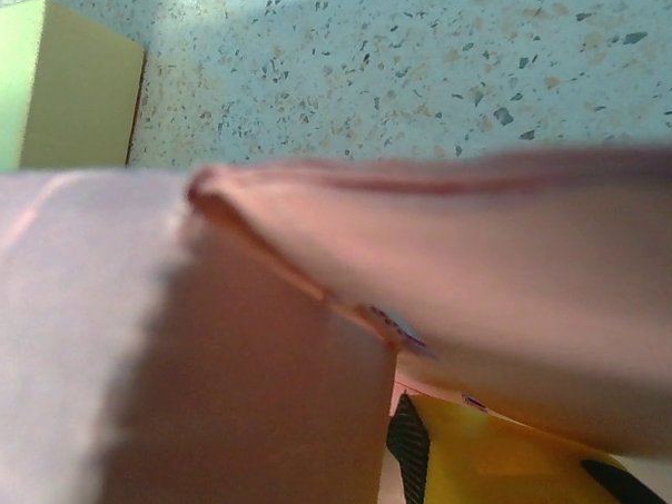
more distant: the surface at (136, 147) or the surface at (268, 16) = surface at (136, 147)
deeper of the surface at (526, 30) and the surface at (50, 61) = surface at (50, 61)
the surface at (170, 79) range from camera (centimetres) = 17.9
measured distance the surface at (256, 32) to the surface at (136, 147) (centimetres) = 7.8
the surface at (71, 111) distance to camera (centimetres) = 16.8
